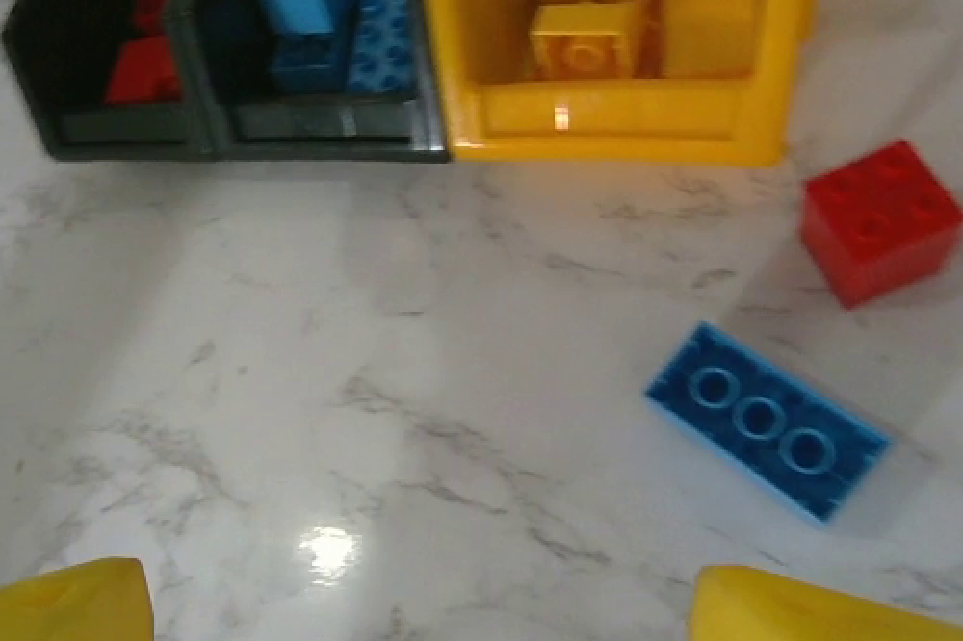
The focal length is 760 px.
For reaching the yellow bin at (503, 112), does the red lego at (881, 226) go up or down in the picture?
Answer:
up
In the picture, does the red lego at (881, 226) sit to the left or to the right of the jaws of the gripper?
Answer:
right
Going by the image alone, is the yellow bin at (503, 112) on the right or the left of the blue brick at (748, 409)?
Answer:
left
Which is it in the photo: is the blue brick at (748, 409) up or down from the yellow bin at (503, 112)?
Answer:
down
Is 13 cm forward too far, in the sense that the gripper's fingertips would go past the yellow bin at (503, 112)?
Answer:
No.
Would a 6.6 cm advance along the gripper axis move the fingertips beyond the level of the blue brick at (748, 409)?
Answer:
No.
